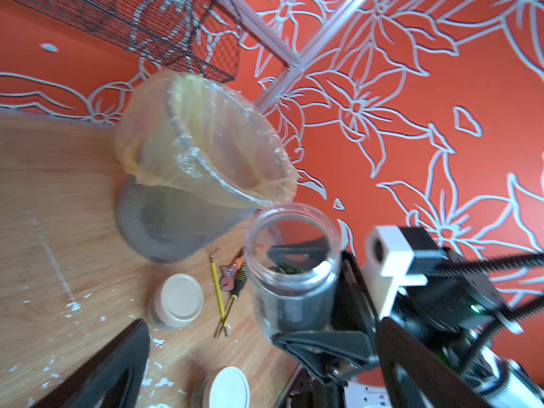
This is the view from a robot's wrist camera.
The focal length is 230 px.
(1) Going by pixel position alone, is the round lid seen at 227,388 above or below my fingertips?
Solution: Below
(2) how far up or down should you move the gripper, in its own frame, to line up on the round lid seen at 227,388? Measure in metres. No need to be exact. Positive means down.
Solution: 0.34
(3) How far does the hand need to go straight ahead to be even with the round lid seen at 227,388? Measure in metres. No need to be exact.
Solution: 0.14
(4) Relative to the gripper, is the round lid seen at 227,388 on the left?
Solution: Yes
